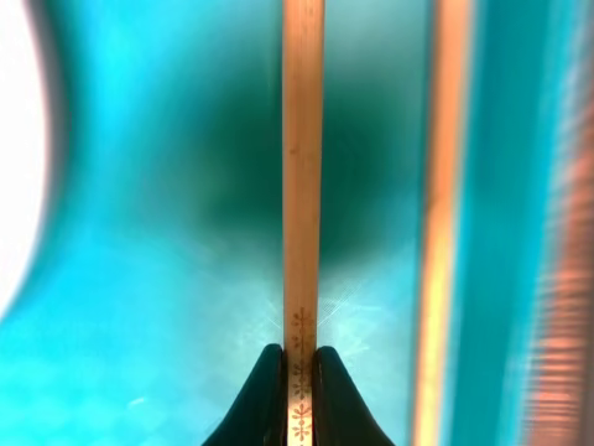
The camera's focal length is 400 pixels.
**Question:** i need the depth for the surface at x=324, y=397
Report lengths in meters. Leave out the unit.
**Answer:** 0.070

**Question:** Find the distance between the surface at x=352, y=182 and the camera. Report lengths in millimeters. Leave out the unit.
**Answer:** 112

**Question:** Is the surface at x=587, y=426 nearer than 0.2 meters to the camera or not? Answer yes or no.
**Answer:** Yes.

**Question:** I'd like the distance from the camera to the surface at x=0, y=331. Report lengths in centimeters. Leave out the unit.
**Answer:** 13.3

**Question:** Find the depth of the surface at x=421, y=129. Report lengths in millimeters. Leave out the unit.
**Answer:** 106

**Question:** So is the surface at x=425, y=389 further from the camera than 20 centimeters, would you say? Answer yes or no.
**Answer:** No.

